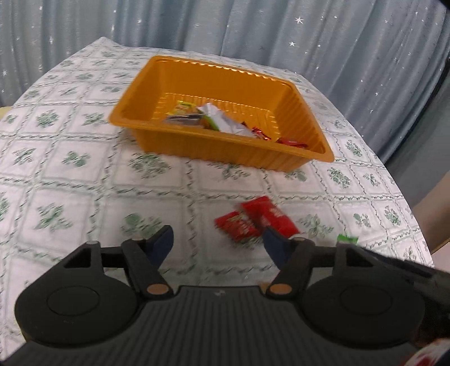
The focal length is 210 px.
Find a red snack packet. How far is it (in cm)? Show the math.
Location: (261, 211)
Opposite edges: (259, 229), (279, 209)
Size in the image = sqrt((279 - 259)^2 + (229 - 209)^2) = 28 px
Physical size: about 2.8 cm
Distance from the camera = focal length * physical size / size in the image = 210 * 2.8 / 28 = 21.0 cm
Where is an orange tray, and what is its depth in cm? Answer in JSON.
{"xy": [269, 103], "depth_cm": 38.1}
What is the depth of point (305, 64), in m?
0.694
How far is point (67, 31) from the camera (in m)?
0.458
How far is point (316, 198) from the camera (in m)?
0.271
